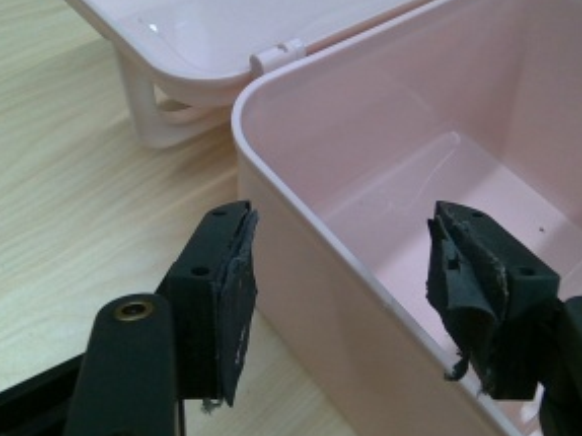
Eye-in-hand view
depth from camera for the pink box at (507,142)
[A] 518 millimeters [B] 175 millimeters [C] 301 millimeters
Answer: C
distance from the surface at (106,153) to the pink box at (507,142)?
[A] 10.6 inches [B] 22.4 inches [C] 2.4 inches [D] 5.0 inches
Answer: A
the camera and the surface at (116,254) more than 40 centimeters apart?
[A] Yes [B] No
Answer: B
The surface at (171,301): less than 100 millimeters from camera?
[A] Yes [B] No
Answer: A
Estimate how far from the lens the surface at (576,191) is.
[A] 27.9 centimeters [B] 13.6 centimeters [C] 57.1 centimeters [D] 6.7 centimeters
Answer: A
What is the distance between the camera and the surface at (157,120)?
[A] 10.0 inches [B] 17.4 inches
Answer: A
